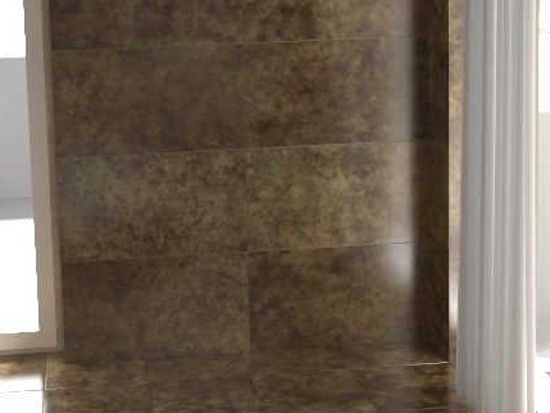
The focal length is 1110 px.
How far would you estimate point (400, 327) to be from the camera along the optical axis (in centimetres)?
401

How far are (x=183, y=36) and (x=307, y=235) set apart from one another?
81cm

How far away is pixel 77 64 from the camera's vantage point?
3.57 metres

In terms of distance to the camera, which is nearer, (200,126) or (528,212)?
(528,212)

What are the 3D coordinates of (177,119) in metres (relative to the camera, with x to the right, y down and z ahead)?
(-0.33, -0.29, 3.68)

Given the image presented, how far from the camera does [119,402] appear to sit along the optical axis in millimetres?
3527

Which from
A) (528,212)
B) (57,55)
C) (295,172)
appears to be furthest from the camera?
(295,172)

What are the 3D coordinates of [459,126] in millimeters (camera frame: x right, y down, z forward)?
(592, -265, 3652)

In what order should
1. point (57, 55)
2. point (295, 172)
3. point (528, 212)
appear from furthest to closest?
1. point (295, 172)
2. point (57, 55)
3. point (528, 212)

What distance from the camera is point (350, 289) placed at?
3937 millimetres

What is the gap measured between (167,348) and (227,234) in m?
0.45

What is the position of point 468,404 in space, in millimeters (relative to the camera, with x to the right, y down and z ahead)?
(567, 577, 3471)

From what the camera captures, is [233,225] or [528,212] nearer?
[528,212]

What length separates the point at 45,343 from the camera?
3.89 m

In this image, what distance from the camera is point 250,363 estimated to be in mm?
3827

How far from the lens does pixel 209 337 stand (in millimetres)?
3886

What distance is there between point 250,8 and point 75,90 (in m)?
0.64

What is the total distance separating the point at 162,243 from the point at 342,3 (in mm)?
1010

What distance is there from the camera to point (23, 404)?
3.50 m

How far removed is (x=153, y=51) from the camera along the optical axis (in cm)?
361

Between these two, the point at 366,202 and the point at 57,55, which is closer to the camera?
the point at 57,55

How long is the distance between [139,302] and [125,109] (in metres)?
0.66

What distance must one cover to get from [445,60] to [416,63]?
180 millimetres
